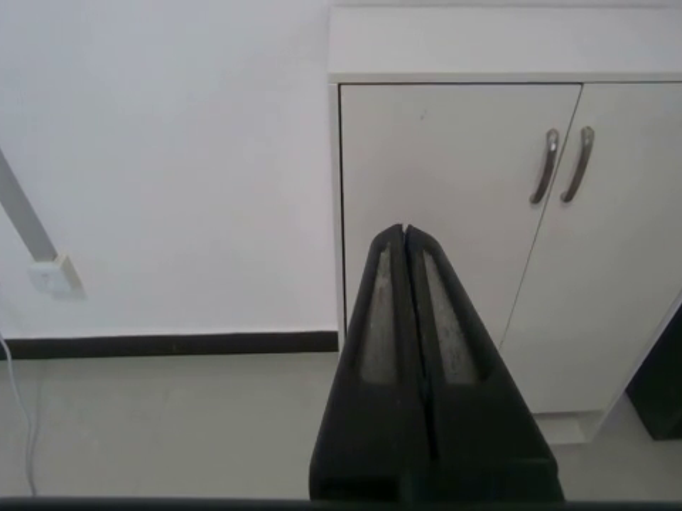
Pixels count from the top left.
| the surface at column 142, row 294 or the surface at column 587, row 193 nearer camera | The surface at column 587, row 193. |
| which nearer the surface at column 81, row 88 or the surface at column 395, row 129 | The surface at column 395, row 129. |
| measured depth of the surface at column 162, row 375 | 975 mm. |
| range to the surface at column 526, row 92 | 405 mm. |
